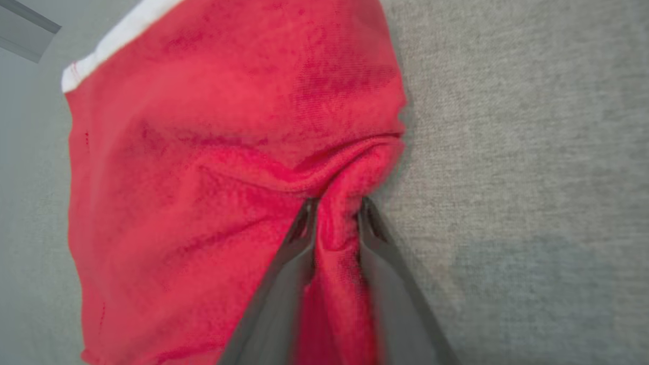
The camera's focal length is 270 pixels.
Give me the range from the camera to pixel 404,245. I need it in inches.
It's about 3.7 in away.

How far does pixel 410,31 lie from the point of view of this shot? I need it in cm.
Its depth is about 10.7 cm.

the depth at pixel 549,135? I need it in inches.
Around 3.2 in.

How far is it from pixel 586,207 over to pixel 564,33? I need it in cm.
My estimate is 5.8 cm.

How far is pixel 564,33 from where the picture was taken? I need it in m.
0.084 m, roughly.

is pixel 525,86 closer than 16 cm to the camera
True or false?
true

